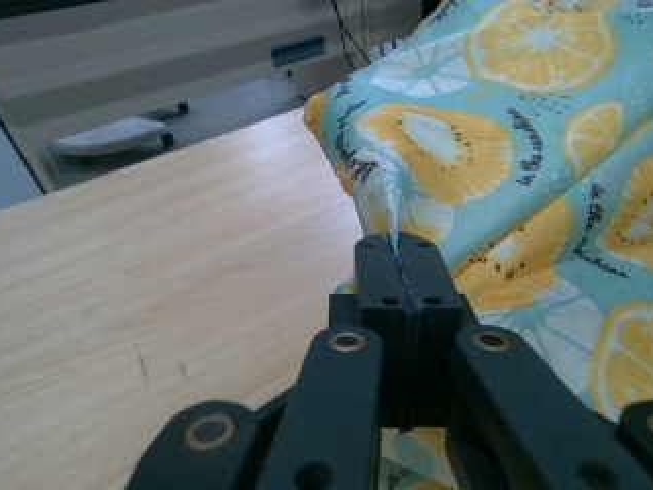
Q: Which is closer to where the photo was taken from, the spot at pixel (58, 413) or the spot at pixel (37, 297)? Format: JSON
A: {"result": "spot at pixel (58, 413)"}
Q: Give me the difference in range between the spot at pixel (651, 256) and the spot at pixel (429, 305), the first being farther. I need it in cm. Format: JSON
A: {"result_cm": 6.4}
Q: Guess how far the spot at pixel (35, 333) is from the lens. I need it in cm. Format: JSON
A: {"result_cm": 31.0}
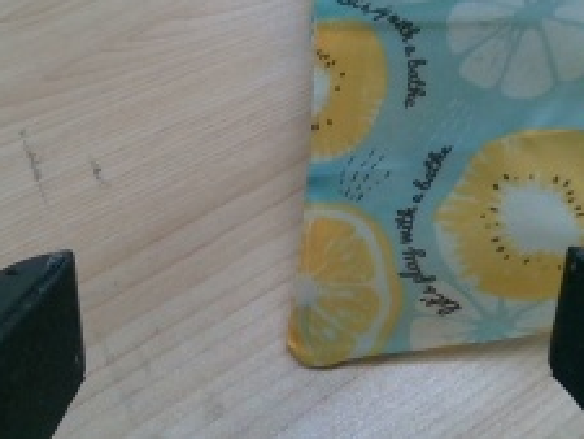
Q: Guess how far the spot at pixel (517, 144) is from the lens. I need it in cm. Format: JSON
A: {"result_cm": 14.6}
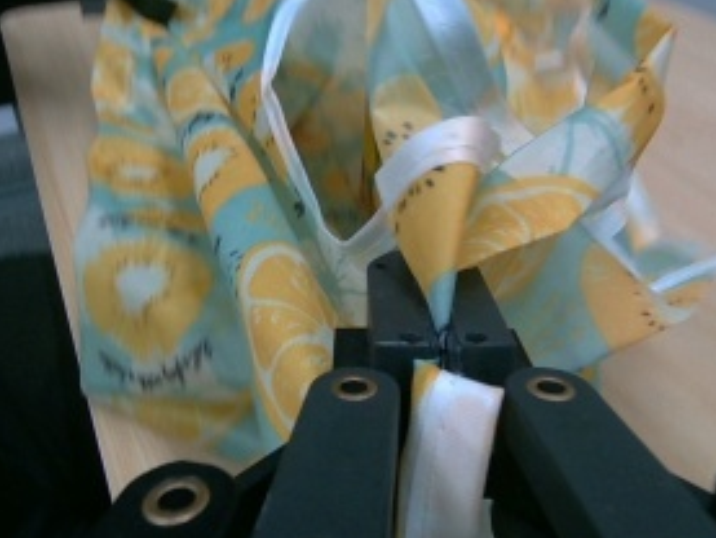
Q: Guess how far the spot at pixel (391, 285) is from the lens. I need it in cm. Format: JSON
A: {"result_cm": 9.8}
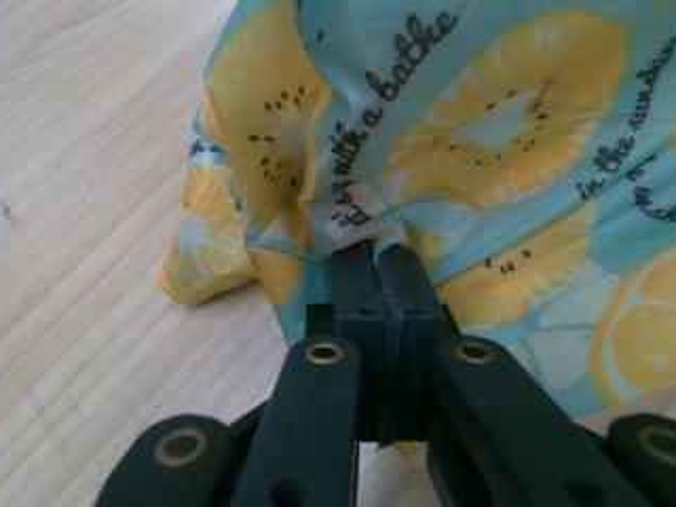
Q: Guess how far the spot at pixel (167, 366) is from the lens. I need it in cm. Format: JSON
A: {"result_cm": 12.2}
